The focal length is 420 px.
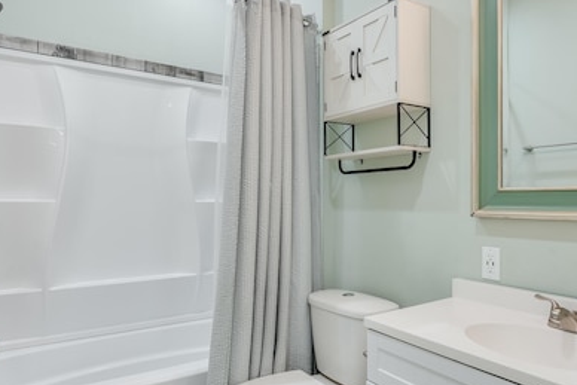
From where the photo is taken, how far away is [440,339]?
3.53ft

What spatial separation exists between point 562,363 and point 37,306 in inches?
93.0

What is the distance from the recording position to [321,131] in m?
2.17

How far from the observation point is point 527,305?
4.16 ft

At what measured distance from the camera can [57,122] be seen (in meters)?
2.40

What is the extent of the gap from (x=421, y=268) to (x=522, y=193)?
0.51 metres

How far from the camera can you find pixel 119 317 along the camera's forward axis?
8.15ft

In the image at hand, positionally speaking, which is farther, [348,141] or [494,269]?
[348,141]

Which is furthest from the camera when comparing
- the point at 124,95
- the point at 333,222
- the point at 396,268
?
the point at 124,95

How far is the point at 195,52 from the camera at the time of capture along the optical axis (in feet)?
9.39

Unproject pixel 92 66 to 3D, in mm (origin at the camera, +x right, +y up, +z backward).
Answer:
(-1082, 699, -2480)

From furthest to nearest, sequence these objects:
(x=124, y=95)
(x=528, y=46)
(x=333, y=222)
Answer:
1. (x=124, y=95)
2. (x=333, y=222)
3. (x=528, y=46)

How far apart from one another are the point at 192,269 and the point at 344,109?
147 centimetres

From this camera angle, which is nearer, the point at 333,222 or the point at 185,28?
the point at 333,222

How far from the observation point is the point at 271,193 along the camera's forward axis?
190cm

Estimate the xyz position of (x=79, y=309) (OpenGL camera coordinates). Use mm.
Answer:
(-1135, -647, -2376)

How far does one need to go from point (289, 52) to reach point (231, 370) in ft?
4.68

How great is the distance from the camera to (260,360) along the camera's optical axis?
183cm

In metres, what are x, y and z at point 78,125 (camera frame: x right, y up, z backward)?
(-1.15, 0.36, -2.43)

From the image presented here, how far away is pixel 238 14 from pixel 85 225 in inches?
56.4

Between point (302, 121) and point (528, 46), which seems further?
point (302, 121)

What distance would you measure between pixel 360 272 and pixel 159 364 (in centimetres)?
136

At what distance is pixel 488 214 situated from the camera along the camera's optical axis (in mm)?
1411
